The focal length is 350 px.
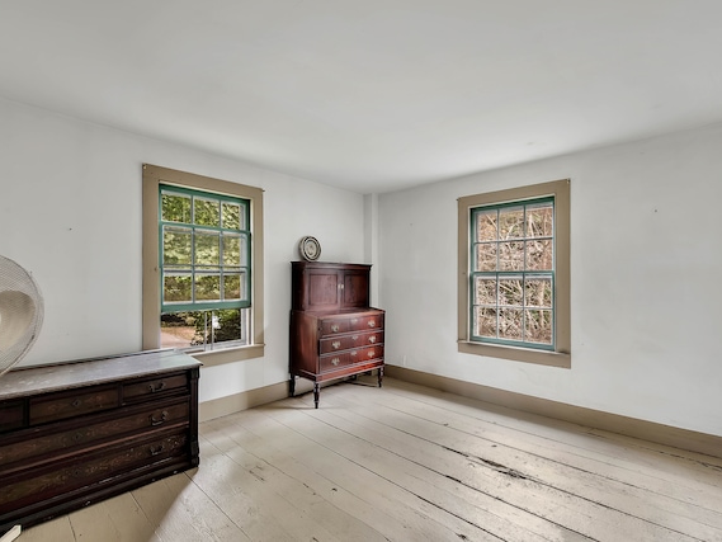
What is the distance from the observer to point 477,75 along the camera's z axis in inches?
81.9

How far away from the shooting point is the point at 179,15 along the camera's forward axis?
62.9 inches

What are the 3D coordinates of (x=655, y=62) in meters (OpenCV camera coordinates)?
(1.60, -1.13, 1.96)

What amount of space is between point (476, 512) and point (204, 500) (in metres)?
1.64

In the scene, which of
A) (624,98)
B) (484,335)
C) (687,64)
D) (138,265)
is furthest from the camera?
(484,335)

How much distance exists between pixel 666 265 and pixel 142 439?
418 cm

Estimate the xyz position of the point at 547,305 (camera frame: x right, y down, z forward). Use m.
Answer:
(1.89, 0.35, 3.62)

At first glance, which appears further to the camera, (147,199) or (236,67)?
(147,199)

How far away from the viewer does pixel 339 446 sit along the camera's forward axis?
2.88 m

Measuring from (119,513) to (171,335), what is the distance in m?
1.46

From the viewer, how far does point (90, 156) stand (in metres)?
2.68

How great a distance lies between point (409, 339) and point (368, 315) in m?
0.75

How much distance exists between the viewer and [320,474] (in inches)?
97.0

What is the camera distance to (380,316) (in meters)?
4.44

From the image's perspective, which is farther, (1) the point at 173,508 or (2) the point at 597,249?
(2) the point at 597,249

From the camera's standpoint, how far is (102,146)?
8.95 feet

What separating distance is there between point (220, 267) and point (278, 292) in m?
0.72

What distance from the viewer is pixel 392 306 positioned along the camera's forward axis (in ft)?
15.8

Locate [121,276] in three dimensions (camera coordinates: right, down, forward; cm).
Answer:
(-194, 4, 282)

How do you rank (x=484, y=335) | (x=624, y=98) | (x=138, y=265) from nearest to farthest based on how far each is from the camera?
(x=624, y=98)
(x=138, y=265)
(x=484, y=335)

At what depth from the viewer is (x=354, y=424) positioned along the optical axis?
10.8 feet

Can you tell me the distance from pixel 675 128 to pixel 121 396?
451 cm

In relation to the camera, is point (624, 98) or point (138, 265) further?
point (138, 265)
